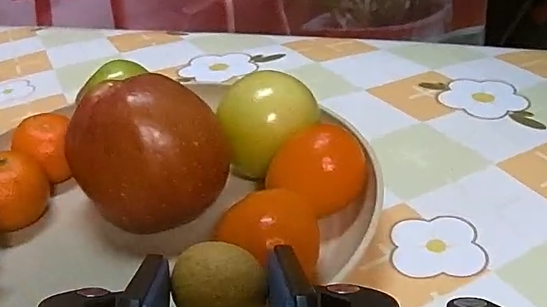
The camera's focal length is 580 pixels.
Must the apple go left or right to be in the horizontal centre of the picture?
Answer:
Right.
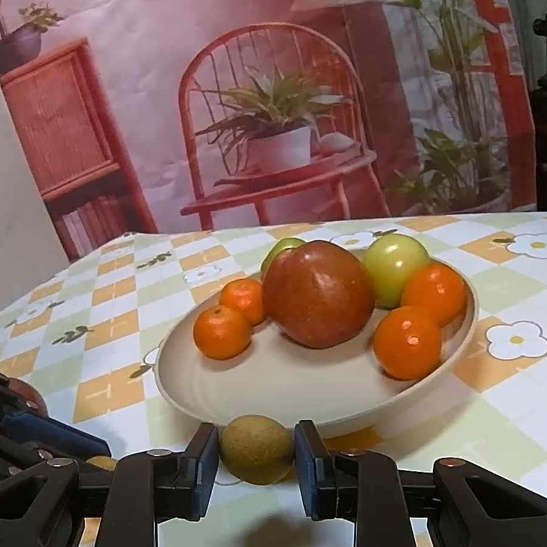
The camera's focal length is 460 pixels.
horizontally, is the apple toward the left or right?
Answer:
Right.
